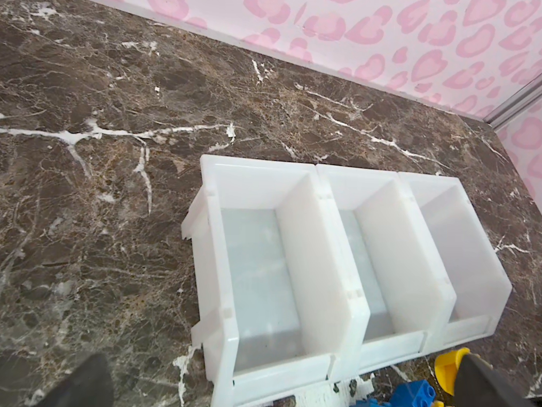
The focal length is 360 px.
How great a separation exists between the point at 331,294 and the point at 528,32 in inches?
25.92

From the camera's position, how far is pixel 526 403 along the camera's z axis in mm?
77

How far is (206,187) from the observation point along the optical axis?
0.294 m

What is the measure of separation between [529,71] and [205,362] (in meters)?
0.838

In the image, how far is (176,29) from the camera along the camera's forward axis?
1.570ft

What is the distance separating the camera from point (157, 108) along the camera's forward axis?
40.5cm

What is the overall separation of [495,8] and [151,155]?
0.618 metres

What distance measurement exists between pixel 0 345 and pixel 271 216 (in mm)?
245

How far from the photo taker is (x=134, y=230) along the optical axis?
13.15 inches

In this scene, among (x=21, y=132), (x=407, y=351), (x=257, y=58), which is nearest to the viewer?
(x=21, y=132)

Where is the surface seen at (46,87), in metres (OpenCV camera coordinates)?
(-0.223, -0.109, 0.355)

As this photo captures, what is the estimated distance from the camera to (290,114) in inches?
19.95

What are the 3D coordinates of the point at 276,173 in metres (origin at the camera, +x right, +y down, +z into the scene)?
(0.005, -0.028, 0.342)

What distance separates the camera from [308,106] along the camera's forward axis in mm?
533

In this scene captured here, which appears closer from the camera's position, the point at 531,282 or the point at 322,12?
the point at 322,12

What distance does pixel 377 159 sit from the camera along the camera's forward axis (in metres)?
0.553

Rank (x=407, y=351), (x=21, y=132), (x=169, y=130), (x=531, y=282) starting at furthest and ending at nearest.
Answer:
(x=531, y=282) → (x=169, y=130) → (x=407, y=351) → (x=21, y=132)

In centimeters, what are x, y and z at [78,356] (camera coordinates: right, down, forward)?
(-13.9, 10.2, 27.6)

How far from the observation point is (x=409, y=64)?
661 millimetres

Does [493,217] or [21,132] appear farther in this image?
[493,217]

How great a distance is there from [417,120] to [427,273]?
37.8 centimetres

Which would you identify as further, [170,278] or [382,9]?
[382,9]

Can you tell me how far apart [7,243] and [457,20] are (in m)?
0.695
